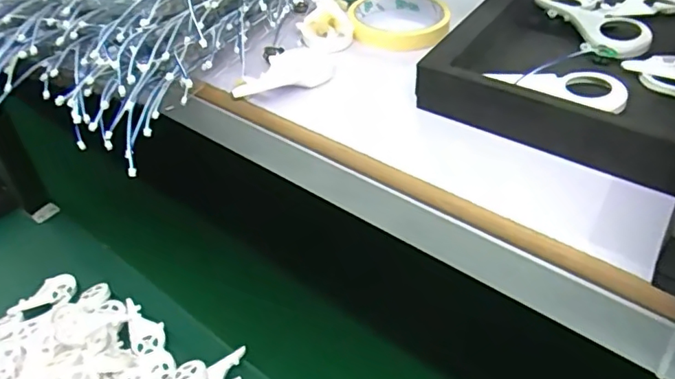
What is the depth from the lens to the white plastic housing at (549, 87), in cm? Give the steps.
Edge pixels: (484, 74), (620, 113)
Physical size across the view ≈ 9.7 cm
Apparent size = √((620 - 484)² + (113 - 74)²) = 141 px
Focal length ≈ 550 px
Distance = focal length · physical size / apparent size = 550 · 9.7 / 141 = 37.8 cm
